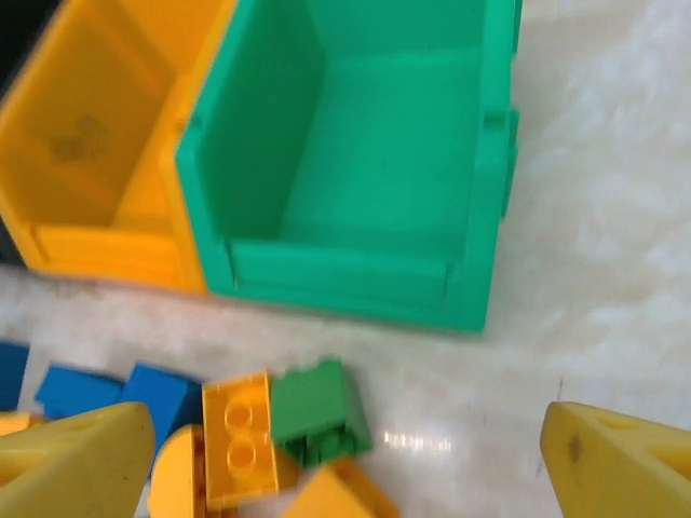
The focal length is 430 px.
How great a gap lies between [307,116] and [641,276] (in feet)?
0.616

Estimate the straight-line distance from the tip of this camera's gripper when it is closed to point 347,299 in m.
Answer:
0.081

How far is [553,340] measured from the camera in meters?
0.176

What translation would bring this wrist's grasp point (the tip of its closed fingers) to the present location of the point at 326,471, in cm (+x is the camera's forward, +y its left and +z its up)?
(5.5, 0.7, -3.8)

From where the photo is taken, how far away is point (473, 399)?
0.577ft

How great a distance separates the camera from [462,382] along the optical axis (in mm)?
179

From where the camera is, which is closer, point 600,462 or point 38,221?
point 600,462

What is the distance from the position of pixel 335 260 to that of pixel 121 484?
104 mm

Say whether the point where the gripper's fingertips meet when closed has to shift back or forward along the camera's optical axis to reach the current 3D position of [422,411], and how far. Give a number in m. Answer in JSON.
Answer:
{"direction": "forward", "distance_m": 0.086}

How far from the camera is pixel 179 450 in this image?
6.70 inches

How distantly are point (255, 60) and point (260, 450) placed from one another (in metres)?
0.170

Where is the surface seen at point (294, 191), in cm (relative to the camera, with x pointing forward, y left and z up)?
(23.6, 2.9, 4.0)

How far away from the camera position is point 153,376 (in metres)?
0.187

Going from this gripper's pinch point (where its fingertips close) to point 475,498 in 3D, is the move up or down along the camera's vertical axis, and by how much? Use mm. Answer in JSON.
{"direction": "down", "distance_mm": 55}

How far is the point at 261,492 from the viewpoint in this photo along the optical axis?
0.532 feet

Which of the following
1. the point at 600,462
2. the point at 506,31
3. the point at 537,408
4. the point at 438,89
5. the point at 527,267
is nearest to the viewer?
the point at 600,462

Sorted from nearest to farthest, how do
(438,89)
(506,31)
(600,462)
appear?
(600,462)
(506,31)
(438,89)

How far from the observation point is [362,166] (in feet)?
0.761

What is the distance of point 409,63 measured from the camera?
252 mm

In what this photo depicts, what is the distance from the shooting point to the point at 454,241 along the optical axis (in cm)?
20.1

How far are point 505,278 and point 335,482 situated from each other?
0.112 metres

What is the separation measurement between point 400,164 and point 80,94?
18.8 cm

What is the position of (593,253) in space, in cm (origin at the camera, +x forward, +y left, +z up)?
(18.4, -10.8, 0.5)

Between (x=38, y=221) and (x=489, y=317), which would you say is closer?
(x=489, y=317)

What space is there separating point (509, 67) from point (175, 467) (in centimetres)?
19.2

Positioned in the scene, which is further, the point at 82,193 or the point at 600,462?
the point at 82,193

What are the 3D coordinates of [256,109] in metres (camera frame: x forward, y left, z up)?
(0.197, 0.042, 0.072)
